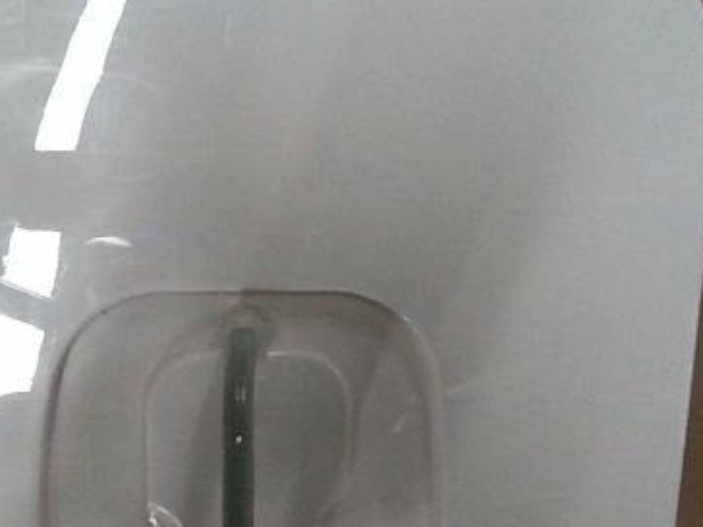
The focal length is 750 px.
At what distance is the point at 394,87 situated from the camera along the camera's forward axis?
0.190 m

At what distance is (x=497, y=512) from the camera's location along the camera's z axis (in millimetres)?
203

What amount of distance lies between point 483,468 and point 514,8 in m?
0.116

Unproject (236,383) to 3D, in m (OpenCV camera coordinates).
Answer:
(-0.027, 0.028, 0.170)

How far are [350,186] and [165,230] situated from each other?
0.048m

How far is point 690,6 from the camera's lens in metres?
0.187

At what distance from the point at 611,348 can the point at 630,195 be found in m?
0.039

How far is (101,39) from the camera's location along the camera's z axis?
0.577 ft

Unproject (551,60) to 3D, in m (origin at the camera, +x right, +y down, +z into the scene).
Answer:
(0.047, -0.048, 0.189)

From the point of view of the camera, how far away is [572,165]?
194 mm

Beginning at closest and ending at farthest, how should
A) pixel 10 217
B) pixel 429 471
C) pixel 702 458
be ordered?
pixel 10 217
pixel 429 471
pixel 702 458

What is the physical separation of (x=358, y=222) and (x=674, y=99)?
0.265 feet

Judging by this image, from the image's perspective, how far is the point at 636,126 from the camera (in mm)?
192

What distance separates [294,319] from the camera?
19.5 centimetres

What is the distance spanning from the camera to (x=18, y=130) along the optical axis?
175 mm

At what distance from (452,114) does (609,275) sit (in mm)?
57

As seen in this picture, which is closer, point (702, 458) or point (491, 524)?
point (491, 524)

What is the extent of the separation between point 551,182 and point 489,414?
0.062 meters

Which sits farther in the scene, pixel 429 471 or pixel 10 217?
pixel 429 471

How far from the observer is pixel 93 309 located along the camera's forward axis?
186 millimetres

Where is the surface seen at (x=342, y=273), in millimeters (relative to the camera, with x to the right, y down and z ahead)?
(-3, 3, 197)

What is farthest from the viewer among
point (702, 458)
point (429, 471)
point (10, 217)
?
point (702, 458)
